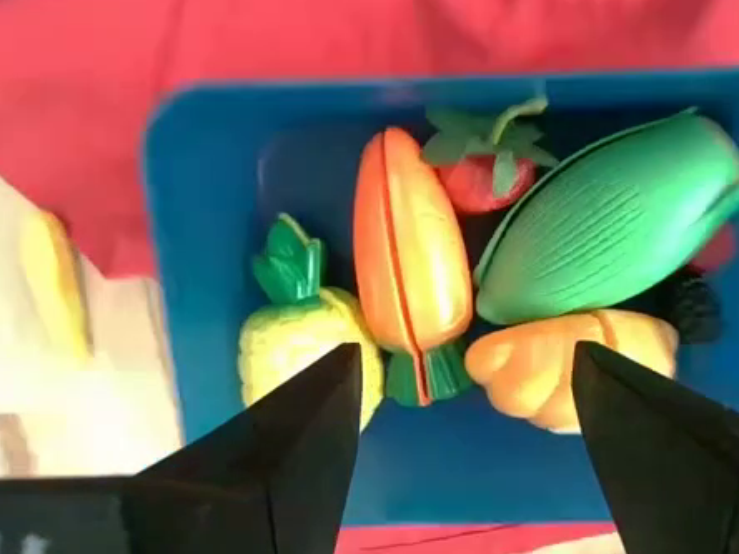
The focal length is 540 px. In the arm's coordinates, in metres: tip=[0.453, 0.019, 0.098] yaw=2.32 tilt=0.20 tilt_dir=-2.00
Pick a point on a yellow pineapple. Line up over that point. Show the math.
Yellow pineapple: pixel (310, 320)
Going straight down, the gripper lands at: (472, 293)
Offset right in the image: about -0.052 m
Offset up in the image: about -0.008 m
Image right, in the arm's axes = (cos(yaw), sin(yaw)) = (cos(2.32), sin(2.32)) = (-0.681, 0.732)
Image up, in the arm's axes = (-sin(yaw), cos(yaw)) = (-0.732, -0.681)
Move = offset right * image right + offset up * image up = -0.052 * (-0.681, 0.732) + (-0.008) * (-0.732, -0.681) = (0.041, -0.033) m
Target = tip + move = (0.453, 0.019) + (0.041, -0.033) = (0.494, -0.014) m
Distance to move = sqrt(0.041^2 + (-0.033)^2) = 0.053 m
Lined up before the move (within 0.02 m)? 0.053 >= 0.02, so no
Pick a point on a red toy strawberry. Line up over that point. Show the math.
Red toy strawberry: pixel (485, 155)
Going straight down, the gripper lands at: (472, 293)
Offset right in the image: about 0.003 m
Offset up in the image: about 0.044 m
Image right, in the arm's axes = (cos(yaw), sin(yaw)) = (cos(2.32), sin(2.32)) = (-0.681, 0.732)
Image up, in the arm's axes = (-sin(yaw), cos(yaw)) = (-0.732, -0.681)
Move = offset right * image right + offset up * image up = 0.003 * (-0.681, 0.732) + 0.044 * (-0.732, -0.681) = (-0.034, -0.028) m
Target = tip + move = (0.453, 0.019) + (-0.034, -0.028) = (0.419, -0.009) m
Distance to move = sqrt((-0.034)^2 + (-0.028)^2) = 0.044 m
Lined up before the move (within 0.02 m)? 0.044 >= 0.02, so no
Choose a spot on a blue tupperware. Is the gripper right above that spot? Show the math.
Blue tupperware: pixel (255, 145)
Going straight down, the gripper lands at: (472, 293)
Offset right in the image: about -0.077 m
Offset up in the image: about 0.049 m
Image right, in the arm's axes = (cos(yaw), sin(yaw)) = (cos(2.32), sin(2.32)) = (-0.681, 0.732)
Image up, in the arm's axes = (-sin(yaw), cos(yaw)) = (-0.732, -0.681)
Move = offset right * image right + offset up * image up = -0.077 * (-0.681, 0.732) + 0.049 * (-0.732, -0.681) = (0.017, -0.090) m
Target = tip + move = (0.453, 0.019) + (0.017, -0.090) = (0.470, -0.071) m
Distance to move = sqrt(0.017^2 + (-0.090)^2) = 0.092 m
Lined up (within 0.02 m)? 0.092 >= 0.02, so no
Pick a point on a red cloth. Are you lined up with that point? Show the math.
Red cloth: pixel (49, 64)
Going straight down, the gripper lands at: (472, 293)
Offset right in the image: about -0.148 m
Offset up in the image: about 0.076 m
Image right, in the arm's axes = (cos(yaw), sin(yaw)) = (cos(2.32), sin(2.32)) = (-0.681, 0.732)
Image up, in the arm's axes = (-sin(yaw), cos(yaw)) = (-0.732, -0.681)
Move = offset right * image right + offset up * image up = -0.148 * (-0.681, 0.732) + 0.076 * (-0.732, -0.681) = (0.045, -0.160) m
Target = tip + move = (0.453, 0.019) + (0.045, -0.160) = (0.498, -0.141) m
Distance to move = sqrt(0.045^2 + (-0.160)^2) = 0.166 m
Lined up (within 0.02 m)? 0.166 >= 0.02, so no
